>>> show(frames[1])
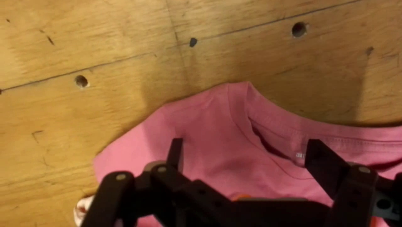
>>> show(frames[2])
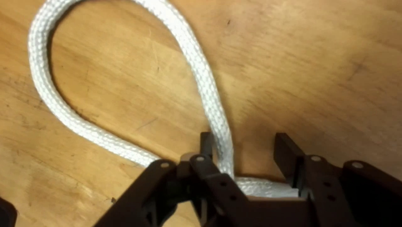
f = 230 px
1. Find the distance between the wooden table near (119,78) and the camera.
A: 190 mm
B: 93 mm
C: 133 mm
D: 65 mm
A: 190 mm
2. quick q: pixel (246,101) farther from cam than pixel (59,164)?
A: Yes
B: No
B: No
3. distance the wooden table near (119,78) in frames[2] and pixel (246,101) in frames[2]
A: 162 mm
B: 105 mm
B: 105 mm
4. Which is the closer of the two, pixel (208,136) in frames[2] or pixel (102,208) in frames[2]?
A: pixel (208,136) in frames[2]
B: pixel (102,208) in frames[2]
A: pixel (208,136) in frames[2]
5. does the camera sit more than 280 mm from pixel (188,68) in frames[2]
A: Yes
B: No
B: No
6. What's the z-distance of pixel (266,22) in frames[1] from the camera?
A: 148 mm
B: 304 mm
A: 148 mm
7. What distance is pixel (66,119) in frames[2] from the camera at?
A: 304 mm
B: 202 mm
B: 202 mm
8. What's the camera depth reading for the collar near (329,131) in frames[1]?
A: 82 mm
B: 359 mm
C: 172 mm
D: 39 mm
C: 172 mm
